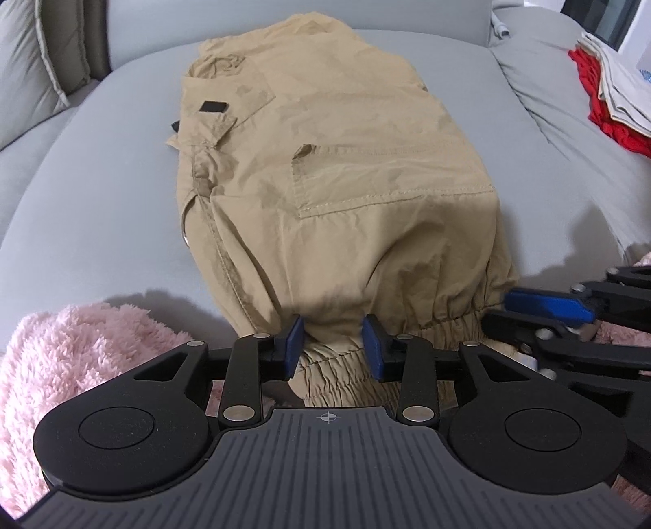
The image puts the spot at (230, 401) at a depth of 65 millimeters.
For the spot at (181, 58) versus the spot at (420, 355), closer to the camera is the spot at (420, 355).
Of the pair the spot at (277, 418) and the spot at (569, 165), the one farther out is the spot at (569, 165).
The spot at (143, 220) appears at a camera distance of 249 millimeters.
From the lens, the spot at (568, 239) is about 241 millimeters away.
